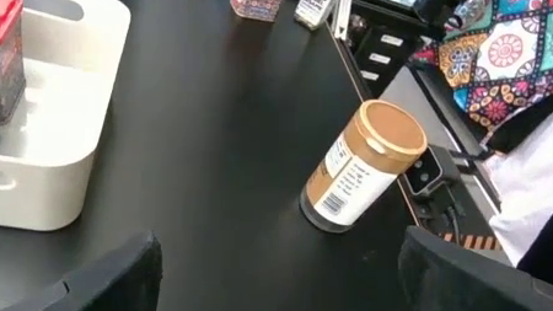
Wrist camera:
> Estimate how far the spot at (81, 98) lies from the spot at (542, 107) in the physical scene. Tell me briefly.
~264.2 cm
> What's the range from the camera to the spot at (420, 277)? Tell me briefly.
Roughly 9.5 cm from the viewpoint.
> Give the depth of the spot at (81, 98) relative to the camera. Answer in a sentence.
That's 35.0 cm.
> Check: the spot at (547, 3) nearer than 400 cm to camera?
yep
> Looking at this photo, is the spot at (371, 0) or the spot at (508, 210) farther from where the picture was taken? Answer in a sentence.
The spot at (508, 210) is further.
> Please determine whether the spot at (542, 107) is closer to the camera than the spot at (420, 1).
nope
